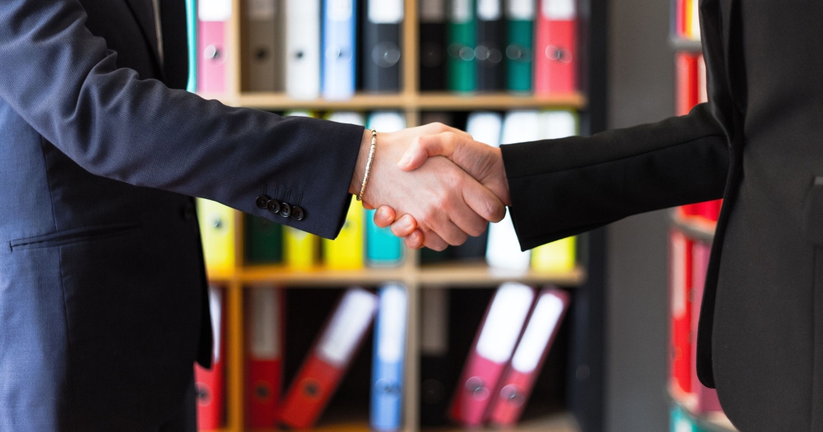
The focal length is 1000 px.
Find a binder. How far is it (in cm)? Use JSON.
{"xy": [680, 311], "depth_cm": 190.2}
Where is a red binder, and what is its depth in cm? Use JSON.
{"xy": [697, 296], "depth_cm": 185.0}
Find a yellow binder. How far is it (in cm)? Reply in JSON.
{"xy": [346, 242], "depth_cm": 220.3}
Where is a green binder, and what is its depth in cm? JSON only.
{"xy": [519, 54], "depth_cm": 217.4}
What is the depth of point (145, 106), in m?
1.266
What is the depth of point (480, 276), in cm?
217.2
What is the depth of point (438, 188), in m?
1.431
